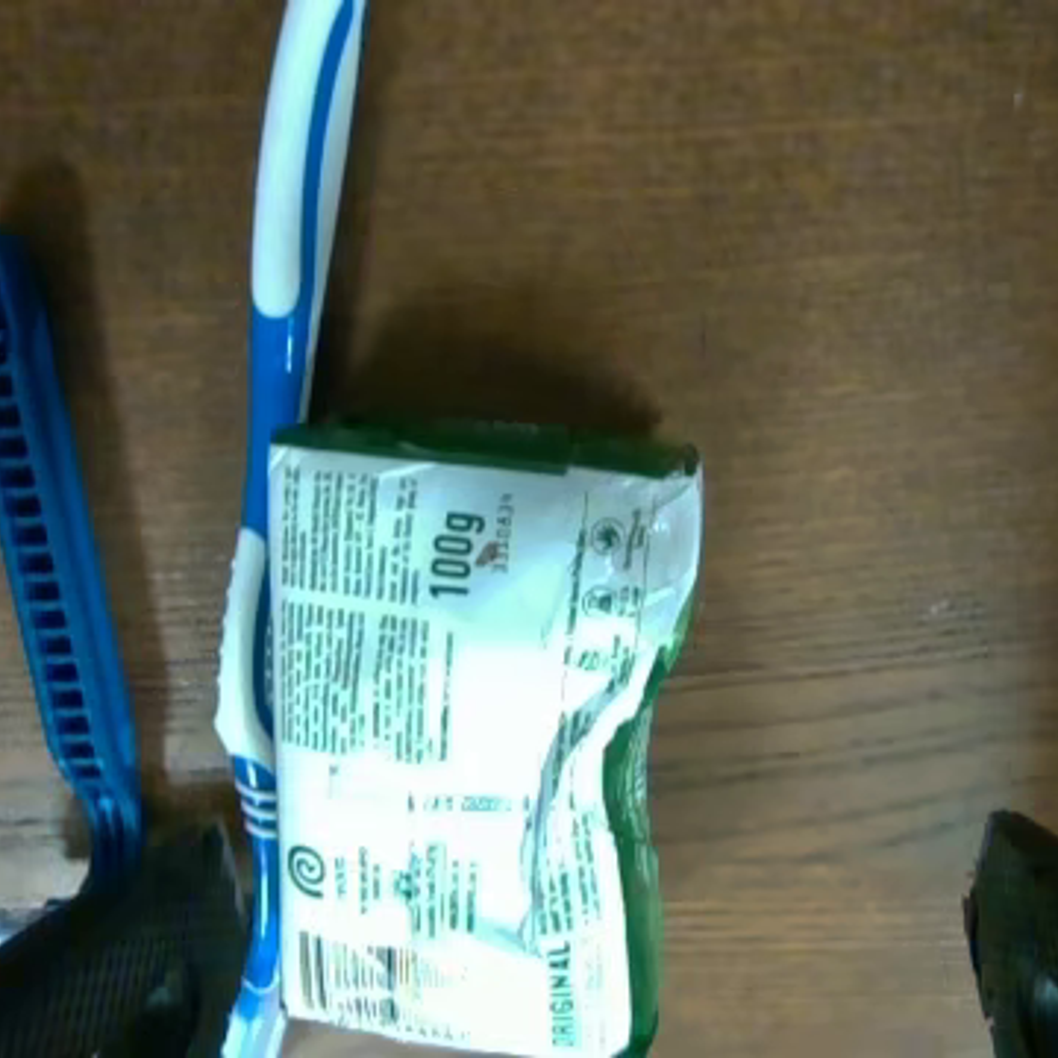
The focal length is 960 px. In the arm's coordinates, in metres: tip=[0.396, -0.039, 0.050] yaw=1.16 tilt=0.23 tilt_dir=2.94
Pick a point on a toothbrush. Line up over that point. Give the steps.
Toothbrush: at (301, 60)
Where the gripper would land: (617, 738)
Gap right in the picture ≈ -0.043 m
Gap up in the picture ≈ 0.086 m
Picture right, in the arm's axes = (cos(yaw), sin(yaw)) = (cos(1.16), sin(1.16)) = (0.399, 0.917)
Picture up, in the arm's axes = (-sin(yaw), cos(yaw)) = (-0.917, 0.399)
Move = gap right * picture right + gap up * picture up = -0.043 * (0.399, 0.917) + 0.086 * (-0.917, 0.399) = (-0.096, -0.005) m
New position = tip + move = (0.396, -0.039) + (-0.096, -0.005) = (0.300, -0.044) m
Length of the move = sqrt((-0.096)^2 + (-0.005)^2) = 0.096 m
Lined up already (within 0.02 m)? 0.096 >= 0.02, so no
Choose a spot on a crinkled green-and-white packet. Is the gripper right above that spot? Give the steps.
Crinkled green-and-white packet: at (483, 545)
Where the gripper would land: (617, 738)
Gap right in the picture ≈ -0.016 m
Gap up in the picture ≈ 0.027 m
Picture right, in the arm's axes = (cos(yaw), sin(yaw)) = (cos(1.16), sin(1.16)) = (0.399, 0.917)
Picture up, in the arm's axes = (-sin(yaw), cos(yaw)) = (-0.917, 0.399)
Move = gap right * picture right + gap up * picture up = -0.016 * (0.399, 0.917) + 0.027 * (-0.917, 0.399) = (-0.031, -0.004) m
New position = tip + move = (0.396, -0.039) + (-0.031, -0.004) = (0.365, -0.043) m
Length of the move = sqrt((-0.031)^2 + (-0.004)^2) = 0.031 m
Lined up (within 0.02 m)? 0.031 >= 0.02, so no
